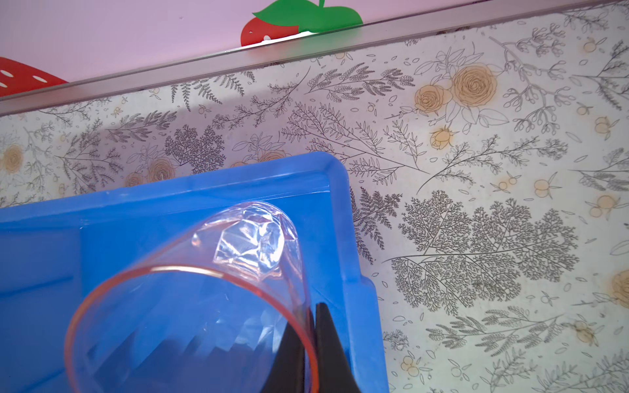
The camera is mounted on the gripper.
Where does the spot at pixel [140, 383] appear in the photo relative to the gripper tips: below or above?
The spot at pixel [140, 383] appears below the gripper tips in the photo.
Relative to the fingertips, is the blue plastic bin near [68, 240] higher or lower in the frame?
The blue plastic bin near [68, 240] is higher in the frame.
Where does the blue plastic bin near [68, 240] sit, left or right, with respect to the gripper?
Compared with the jaws, the blue plastic bin near [68, 240] is off to the left.
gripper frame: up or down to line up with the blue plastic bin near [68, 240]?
For pointing at the blue plastic bin near [68, 240], the required vertical shift in the gripper's own frame is down.
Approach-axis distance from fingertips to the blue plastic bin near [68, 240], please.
The axial distance from the jaws to the blue plastic bin near [68, 240] is 157 mm.
